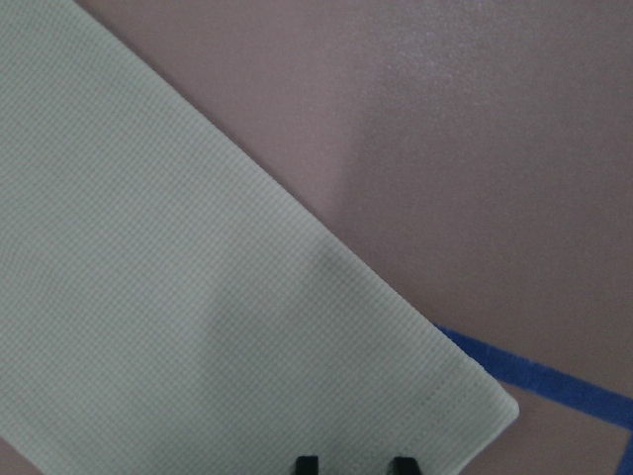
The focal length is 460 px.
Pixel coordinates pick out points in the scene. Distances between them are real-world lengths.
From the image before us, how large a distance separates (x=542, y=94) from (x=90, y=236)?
0.163m

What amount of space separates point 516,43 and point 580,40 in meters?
0.021

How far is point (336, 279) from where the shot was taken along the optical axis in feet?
0.505

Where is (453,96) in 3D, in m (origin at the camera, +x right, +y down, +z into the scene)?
(0.046, -0.047, 0.156)

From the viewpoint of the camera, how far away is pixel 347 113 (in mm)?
157

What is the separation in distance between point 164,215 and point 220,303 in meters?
0.036

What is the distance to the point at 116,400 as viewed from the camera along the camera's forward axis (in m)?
0.159

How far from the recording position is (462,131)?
0.509 ft

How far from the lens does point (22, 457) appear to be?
163 mm

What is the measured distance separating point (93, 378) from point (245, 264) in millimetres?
67

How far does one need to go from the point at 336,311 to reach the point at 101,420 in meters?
0.091

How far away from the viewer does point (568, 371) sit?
153 millimetres

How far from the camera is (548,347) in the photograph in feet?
0.502

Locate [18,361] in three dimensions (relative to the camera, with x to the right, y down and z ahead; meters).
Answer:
(-0.106, 0.045, 0.161)

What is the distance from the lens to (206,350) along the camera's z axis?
0.514 ft

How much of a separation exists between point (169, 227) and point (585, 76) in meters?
0.150

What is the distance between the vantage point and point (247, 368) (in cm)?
15.6

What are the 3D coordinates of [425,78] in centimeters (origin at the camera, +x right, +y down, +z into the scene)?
(3.7, -5.4, 15.6)
